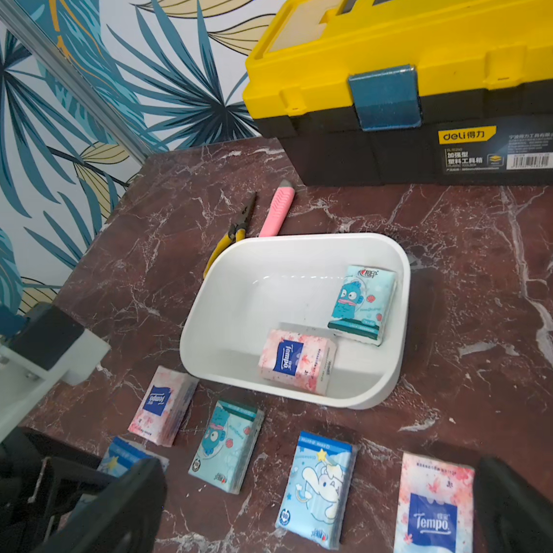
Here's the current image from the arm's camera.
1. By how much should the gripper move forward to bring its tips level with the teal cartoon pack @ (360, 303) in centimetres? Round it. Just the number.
24
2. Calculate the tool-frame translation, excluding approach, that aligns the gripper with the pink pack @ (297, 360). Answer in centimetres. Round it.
left: 2, then down: 13
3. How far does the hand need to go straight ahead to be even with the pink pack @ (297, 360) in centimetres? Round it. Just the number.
21
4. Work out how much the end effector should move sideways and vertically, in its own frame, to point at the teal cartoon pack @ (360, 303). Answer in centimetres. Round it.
right: 4, then down: 8
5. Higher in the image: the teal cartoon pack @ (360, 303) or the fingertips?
the teal cartoon pack @ (360, 303)
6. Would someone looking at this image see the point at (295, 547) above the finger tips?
no
